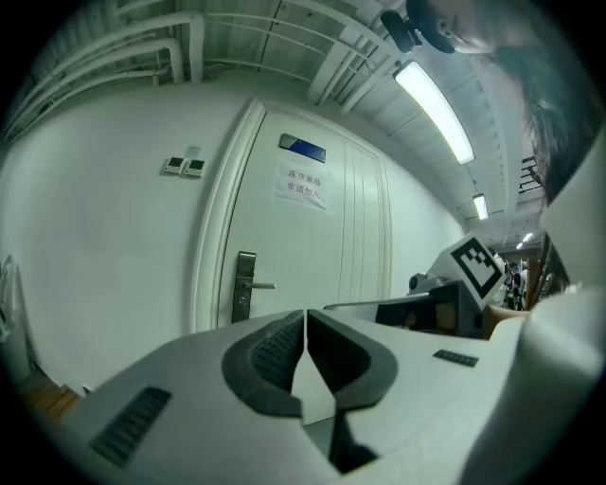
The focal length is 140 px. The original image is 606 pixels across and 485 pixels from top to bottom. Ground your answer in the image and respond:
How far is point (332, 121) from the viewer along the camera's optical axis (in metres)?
0.89

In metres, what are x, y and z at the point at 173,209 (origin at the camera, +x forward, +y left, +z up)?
(0.473, 0.552, 0.135)

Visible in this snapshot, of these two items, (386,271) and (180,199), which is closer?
(180,199)

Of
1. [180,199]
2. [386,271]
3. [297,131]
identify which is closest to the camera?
[180,199]

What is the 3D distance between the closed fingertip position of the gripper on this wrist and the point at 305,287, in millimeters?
571

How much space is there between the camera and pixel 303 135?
2.514 ft

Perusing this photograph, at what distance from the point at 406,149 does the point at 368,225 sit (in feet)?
4.79

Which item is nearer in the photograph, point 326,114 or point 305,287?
point 305,287

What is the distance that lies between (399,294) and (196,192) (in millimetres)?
1385

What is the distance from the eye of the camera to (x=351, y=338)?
6.3cm

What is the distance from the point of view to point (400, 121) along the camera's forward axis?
1.09m

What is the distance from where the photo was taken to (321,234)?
72.6cm

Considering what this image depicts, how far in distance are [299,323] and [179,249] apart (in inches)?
24.60

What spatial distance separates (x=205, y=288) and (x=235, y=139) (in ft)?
2.31

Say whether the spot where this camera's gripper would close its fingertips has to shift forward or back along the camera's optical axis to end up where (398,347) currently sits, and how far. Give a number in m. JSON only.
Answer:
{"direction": "back", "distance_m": 0.059}

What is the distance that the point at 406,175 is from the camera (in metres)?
1.22

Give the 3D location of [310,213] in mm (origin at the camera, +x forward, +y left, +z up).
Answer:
(714, -29, 142)

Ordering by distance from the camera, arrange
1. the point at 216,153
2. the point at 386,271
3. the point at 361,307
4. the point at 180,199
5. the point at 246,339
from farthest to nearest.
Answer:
1. the point at 386,271
2. the point at 216,153
3. the point at 180,199
4. the point at 361,307
5. the point at 246,339

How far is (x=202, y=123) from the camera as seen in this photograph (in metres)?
0.54

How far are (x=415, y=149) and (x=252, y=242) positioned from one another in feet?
7.08

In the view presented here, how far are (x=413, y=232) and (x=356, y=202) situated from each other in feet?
2.38

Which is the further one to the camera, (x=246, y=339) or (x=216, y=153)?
(x=216, y=153)

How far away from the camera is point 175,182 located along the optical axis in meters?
0.48

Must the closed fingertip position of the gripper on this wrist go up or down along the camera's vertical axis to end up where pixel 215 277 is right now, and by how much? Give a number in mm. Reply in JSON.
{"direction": "down", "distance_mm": 90}

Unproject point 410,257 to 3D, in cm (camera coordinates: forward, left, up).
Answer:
(103.6, -88.8, -13.1)

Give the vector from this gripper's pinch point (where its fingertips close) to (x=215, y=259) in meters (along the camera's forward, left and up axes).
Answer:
(0.410, 0.367, -0.017)

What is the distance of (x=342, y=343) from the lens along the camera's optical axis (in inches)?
2.64
